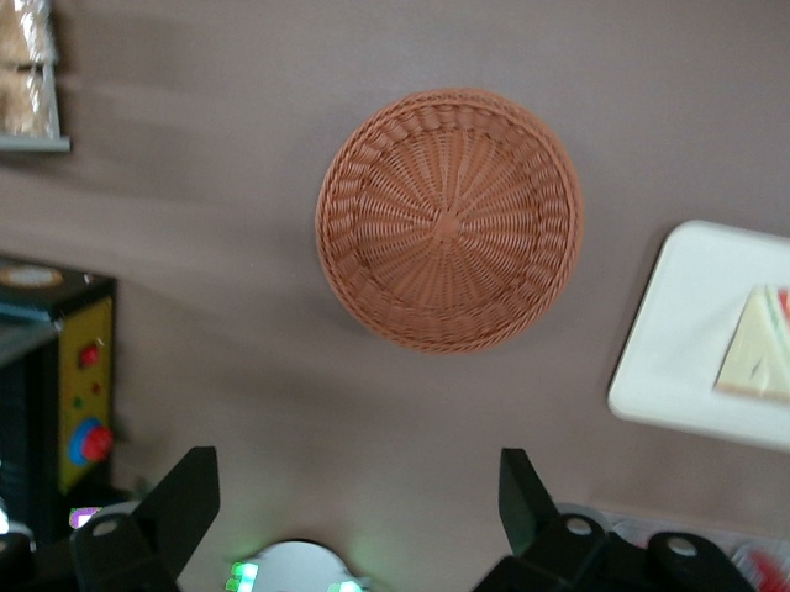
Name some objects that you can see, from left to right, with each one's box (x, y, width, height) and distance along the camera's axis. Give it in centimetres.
black and yellow machine: [0, 255, 116, 288], 50.6 cm
brown wicker basket: [316, 89, 267, 264], 56.5 cm
clear plastic package: [604, 512, 186, 80], 71.1 cm
white cutting board: [609, 221, 181, 230], 58.8 cm

